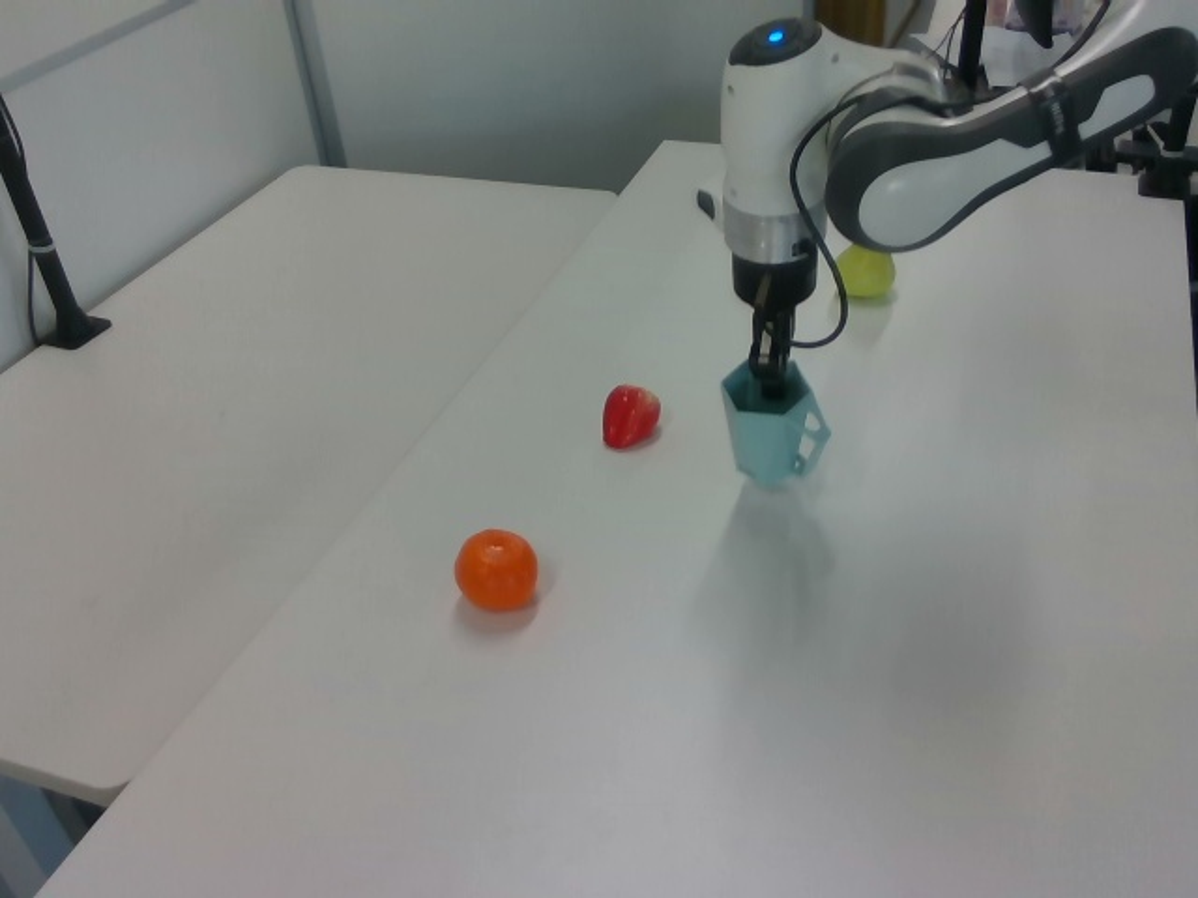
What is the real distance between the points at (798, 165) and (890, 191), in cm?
11.0
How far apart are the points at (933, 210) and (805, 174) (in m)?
0.129
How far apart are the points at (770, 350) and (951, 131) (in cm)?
27.6
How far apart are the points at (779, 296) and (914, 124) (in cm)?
21.5
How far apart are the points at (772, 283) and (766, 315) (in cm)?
3.4
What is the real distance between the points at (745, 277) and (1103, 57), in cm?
32.8
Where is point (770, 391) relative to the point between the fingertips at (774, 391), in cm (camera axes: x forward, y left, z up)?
-1.6, 0.6, -0.1
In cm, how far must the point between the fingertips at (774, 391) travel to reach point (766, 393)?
1.9
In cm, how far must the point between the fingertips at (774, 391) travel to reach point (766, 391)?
2.0
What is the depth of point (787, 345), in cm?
104.6
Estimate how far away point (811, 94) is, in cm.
85.9
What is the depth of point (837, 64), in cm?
85.8
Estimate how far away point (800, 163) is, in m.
0.893
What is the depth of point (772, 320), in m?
1.006
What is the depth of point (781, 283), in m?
0.978
